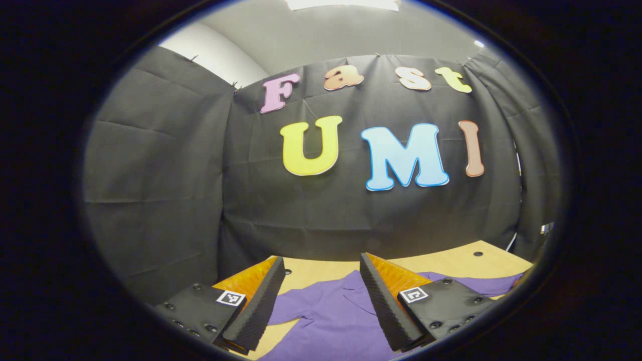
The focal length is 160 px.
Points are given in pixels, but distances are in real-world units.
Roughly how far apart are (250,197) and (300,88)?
337 millimetres

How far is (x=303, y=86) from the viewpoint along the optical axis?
1.105 feet

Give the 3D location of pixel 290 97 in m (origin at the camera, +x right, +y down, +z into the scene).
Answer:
(-0.078, -0.250, 0.347)

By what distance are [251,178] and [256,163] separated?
4.3 cm

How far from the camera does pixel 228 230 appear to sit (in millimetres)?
361

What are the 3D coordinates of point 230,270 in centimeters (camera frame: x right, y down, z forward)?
(-27.5, 29.9, 36.3)

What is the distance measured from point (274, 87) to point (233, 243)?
1.622 feet

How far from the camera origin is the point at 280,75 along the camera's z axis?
352 millimetres

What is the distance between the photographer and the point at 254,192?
0.364m

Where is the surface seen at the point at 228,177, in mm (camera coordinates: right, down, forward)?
(-251, -21, 384)

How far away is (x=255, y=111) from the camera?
14.39 inches

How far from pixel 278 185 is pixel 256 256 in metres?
0.223

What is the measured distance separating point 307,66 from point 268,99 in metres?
0.159

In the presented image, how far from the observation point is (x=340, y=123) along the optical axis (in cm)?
31.2

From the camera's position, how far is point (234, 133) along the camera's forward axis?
14.68 inches

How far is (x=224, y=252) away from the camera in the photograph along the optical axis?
0.365m

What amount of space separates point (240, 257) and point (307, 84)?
0.552 metres

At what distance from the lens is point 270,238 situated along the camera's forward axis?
13.57 inches
